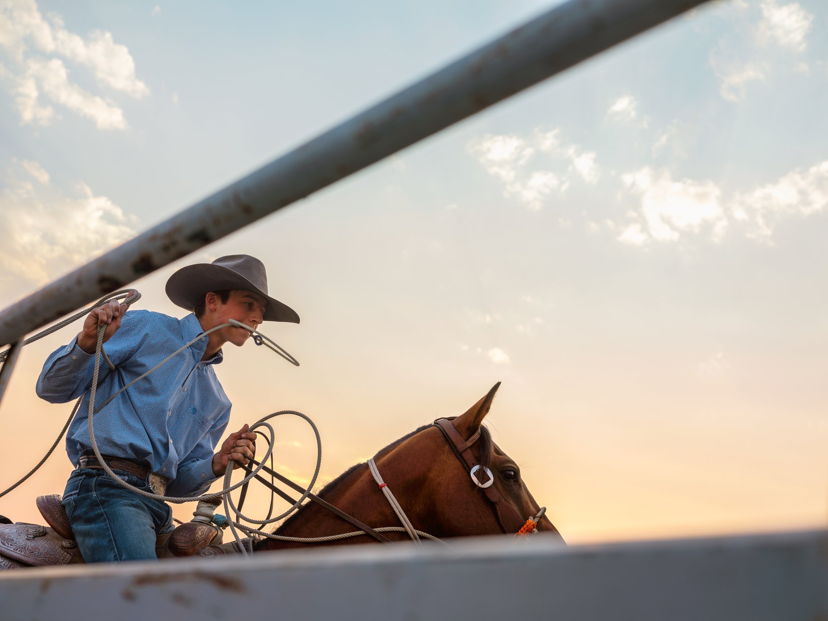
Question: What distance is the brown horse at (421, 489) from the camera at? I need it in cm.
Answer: 193.0 centimetres

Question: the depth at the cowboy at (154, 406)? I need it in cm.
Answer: 190.7 centimetres

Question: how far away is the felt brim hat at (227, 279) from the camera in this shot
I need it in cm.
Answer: 218.6 centimetres

